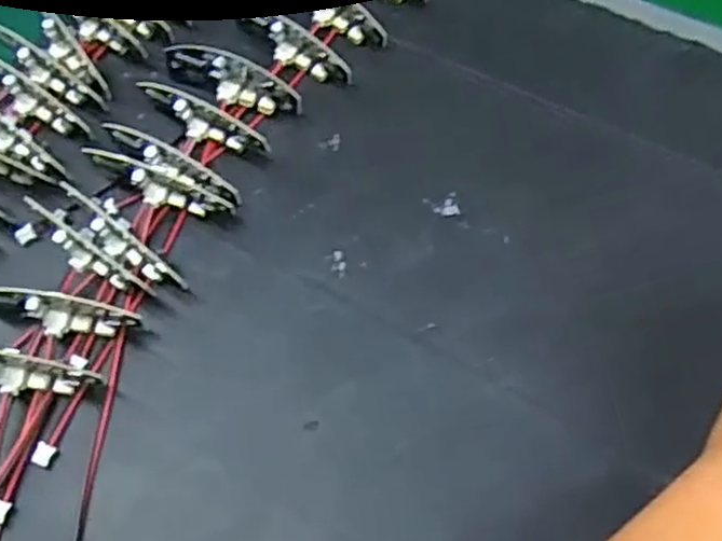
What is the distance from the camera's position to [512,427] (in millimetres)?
259

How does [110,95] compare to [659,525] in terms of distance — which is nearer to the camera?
[659,525]

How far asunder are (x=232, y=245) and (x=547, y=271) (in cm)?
12.4

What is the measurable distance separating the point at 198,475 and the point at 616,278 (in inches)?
6.70

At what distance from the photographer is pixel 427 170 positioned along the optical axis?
12.46 inches

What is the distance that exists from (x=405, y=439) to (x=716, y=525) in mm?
116

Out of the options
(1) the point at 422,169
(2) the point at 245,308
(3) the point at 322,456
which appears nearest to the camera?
(3) the point at 322,456

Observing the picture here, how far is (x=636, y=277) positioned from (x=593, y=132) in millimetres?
71

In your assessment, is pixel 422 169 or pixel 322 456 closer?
pixel 322 456

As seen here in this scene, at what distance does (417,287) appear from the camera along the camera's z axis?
0.290 meters

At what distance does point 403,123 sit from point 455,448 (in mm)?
144

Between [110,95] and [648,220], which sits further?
[110,95]

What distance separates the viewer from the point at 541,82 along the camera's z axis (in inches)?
13.19

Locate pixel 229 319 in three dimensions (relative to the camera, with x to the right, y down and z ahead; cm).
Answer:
(-5.0, 1.9, 28.4)

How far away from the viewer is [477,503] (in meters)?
0.248

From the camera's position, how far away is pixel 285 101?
1.053 feet

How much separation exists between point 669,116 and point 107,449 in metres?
0.264

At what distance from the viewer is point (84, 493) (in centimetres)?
25.2

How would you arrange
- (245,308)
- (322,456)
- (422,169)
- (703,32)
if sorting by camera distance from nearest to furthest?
1. (322,456)
2. (245,308)
3. (422,169)
4. (703,32)

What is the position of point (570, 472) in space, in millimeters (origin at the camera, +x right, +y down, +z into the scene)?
(69, 66, 249)

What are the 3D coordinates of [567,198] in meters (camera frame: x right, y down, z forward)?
(0.084, -0.029, 0.310)

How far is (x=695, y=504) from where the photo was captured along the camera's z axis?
0.168m

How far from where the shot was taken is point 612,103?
12.92 inches
